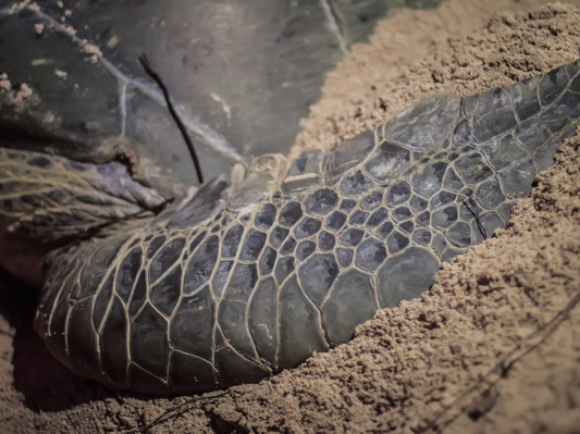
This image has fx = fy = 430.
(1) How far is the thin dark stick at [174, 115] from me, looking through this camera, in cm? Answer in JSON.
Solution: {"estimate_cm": 32.6}
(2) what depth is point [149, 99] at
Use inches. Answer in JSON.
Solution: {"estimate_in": 12.7}
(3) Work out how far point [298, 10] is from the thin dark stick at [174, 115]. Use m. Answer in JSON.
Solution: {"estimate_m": 0.120}
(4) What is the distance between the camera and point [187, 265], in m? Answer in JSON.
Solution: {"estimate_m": 0.268}
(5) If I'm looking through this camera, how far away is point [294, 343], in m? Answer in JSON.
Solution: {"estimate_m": 0.234}
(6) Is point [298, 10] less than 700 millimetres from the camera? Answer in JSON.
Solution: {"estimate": true}
